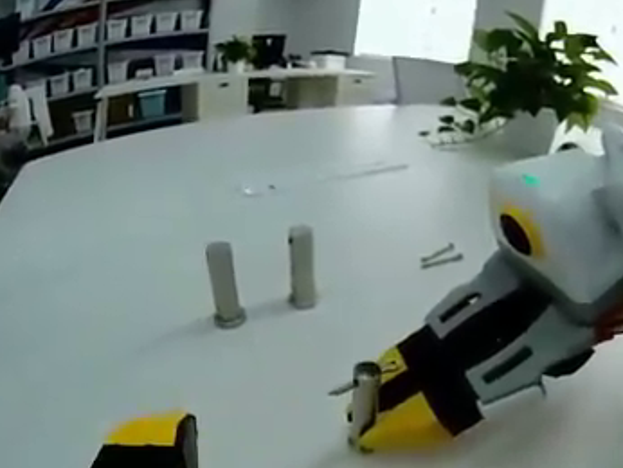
What's the camera depth reading for the spot at pixel (568, 443)?
[A] 54.8 centimetres
[B] 17.3 centimetres
[C] 25.4 centimetres
[D] 37.3 centimetres
Answer: B
closer one? the spot at pixel (564, 89) / the spot at pixel (389, 236)
[A] the spot at pixel (564, 89)
[B] the spot at pixel (389, 236)
Answer: B
How far away does the spot at pixel (321, 247) sit from the point where this was shot?
[A] 40.0 centimetres
[B] 56.5 centimetres
Answer: A
Find the depth of the spot at pixel (595, 24).
[A] 22.7 centimetres
[B] 44.7 centimetres
[C] 87.7 centimetres
[D] 172.3 centimetres
Answer: D
How far is the spot at pixel (195, 33) from me, looking through this camera?
[A] 831.2 centimetres
[B] 424.9 centimetres
Answer: B
For this image, determine the depth of the spot at pixel (308, 270).
[A] 30.0 centimetres
[B] 53.2 centimetres
Answer: A
Based on this photo, what's the distance between the spot at pixel (389, 236) and the spot at pixel (595, 24)?
[A] 255.7 centimetres
[B] 170.3 centimetres
Answer: A
